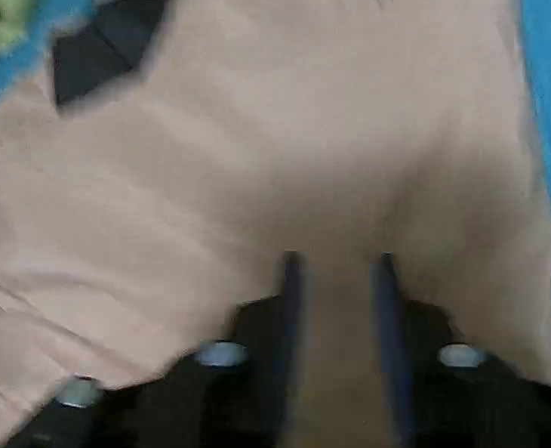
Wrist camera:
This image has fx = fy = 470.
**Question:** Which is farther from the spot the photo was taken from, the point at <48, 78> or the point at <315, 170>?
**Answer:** The point at <48, 78>, it's more distant.

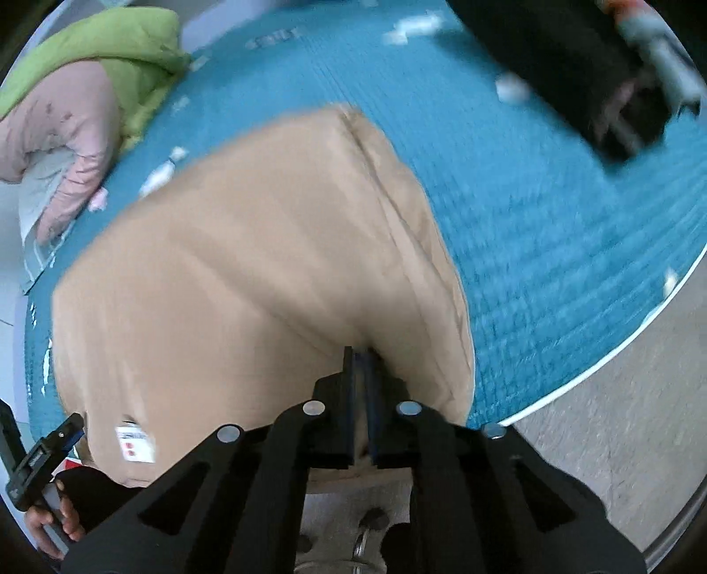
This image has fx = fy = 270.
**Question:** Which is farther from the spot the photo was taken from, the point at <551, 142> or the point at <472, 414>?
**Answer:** The point at <551, 142>, it's more distant.

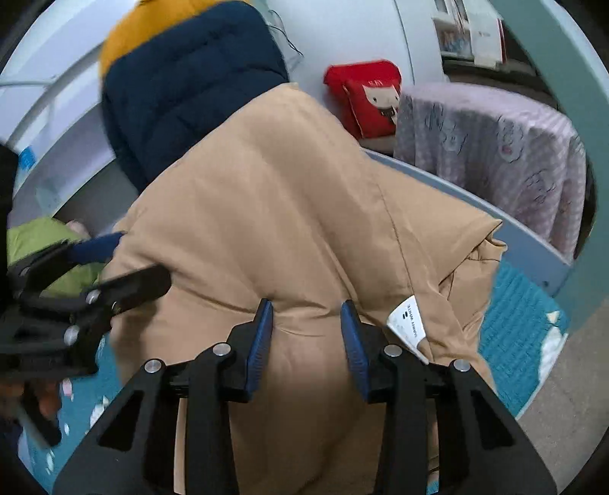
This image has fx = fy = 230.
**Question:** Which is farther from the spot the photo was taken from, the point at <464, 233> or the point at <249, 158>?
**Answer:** The point at <249, 158>, it's more distant.

